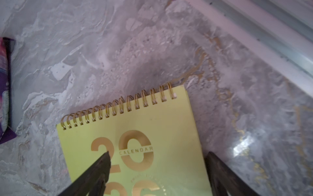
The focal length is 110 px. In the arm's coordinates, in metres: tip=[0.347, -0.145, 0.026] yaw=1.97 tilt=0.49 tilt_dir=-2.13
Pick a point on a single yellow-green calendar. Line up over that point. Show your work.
Single yellow-green calendar: at (135, 144)
Spot straight below the gripper: (157, 158)
Offset right in the picture ≈ -0.020 m
Offset up in the picture ≈ 0.009 m
Picture right, in the arm's axes = (cos(yaw), sin(yaw)) = (cos(1.97), sin(1.97)) = (-0.389, 0.921)
Picture up, in the arm's axes = (-sin(yaw), cos(yaw)) = (-0.921, -0.389)
Move = offset right × picture right + offset up × picture up = -0.020 × (-0.389, 0.921) + 0.009 × (-0.921, -0.389) = (-0.001, -0.022) m
New position = tip + move = (0.347, -0.145) + (-0.001, -0.022) = (0.346, -0.167) m
Length of the move = √((-0.001)² + (-0.022)²) = 0.022 m
Already lined up (within 0.02 m)? 0.022 ≥ 0.02, so no
